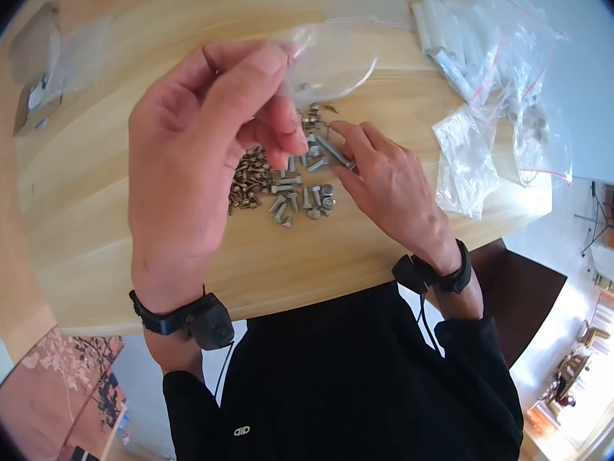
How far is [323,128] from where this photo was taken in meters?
0.268

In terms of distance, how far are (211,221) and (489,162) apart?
15.43 inches

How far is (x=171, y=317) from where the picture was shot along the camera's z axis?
16.1 centimetres

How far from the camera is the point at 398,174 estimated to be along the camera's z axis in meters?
0.201

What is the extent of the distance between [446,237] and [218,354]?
40.1 cm

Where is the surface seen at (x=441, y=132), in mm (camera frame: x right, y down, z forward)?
(177, -129, 262)

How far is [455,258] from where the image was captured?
0.225m

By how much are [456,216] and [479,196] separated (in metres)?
0.057

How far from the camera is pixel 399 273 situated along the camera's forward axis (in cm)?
27.4

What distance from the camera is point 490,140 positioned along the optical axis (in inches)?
10.87

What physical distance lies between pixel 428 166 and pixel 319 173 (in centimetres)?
15.6

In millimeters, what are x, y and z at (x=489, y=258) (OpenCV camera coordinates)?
(674, 104, 696)

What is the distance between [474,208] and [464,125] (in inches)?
5.02

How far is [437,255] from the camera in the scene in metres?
0.208

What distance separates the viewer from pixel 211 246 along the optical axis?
0.438ft

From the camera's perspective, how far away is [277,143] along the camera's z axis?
11.0 centimetres

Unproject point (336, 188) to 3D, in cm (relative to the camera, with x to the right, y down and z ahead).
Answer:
(3.5, -5.0, 28.3)
